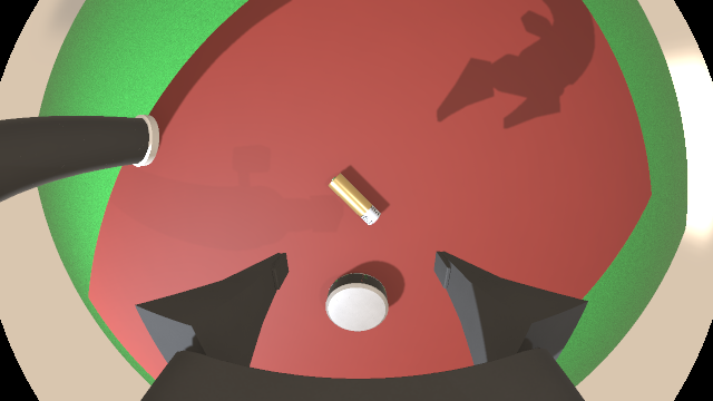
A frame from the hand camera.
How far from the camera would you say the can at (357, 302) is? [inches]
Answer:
11.2 in.
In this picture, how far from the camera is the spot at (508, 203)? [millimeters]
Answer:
288 mm.
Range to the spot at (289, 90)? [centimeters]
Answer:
26.7 cm.
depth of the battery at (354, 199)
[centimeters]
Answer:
27.2 cm.
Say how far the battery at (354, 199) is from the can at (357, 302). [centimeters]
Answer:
13.4 cm.
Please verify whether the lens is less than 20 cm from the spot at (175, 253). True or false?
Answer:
False.
